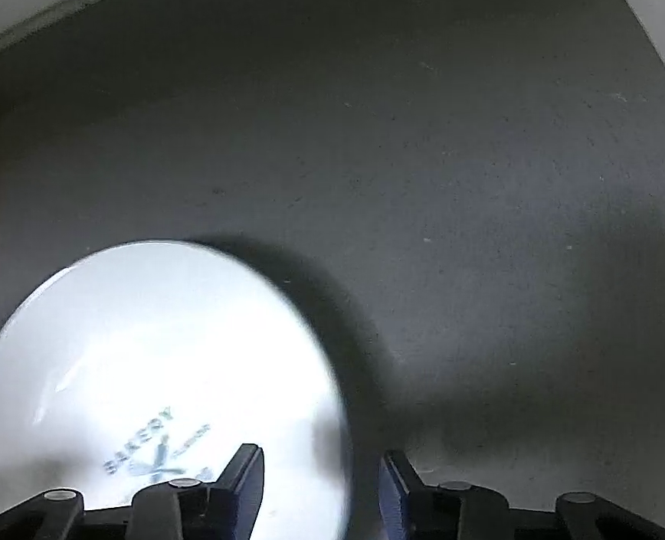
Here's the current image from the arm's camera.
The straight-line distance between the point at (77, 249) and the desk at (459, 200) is 186 millimetres.
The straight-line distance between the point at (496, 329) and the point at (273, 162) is 124 millimetres.
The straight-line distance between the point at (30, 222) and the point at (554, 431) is 280 millimetres.
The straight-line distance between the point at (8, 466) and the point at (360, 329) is 165 millimetres.
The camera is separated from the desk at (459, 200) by 228 millimetres.
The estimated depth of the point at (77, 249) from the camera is 268 millimetres.
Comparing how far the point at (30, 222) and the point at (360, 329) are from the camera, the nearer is the point at (360, 329).
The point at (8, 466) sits 208 millimetres from the camera.
